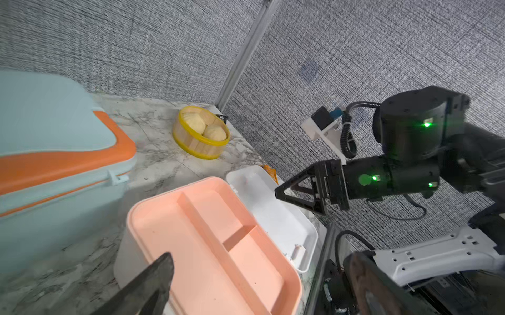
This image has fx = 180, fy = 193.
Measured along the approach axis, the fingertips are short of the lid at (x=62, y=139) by 10.3 centimetres.
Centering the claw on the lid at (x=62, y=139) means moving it 19.5 centimetres left and 2.7 centimetres up.
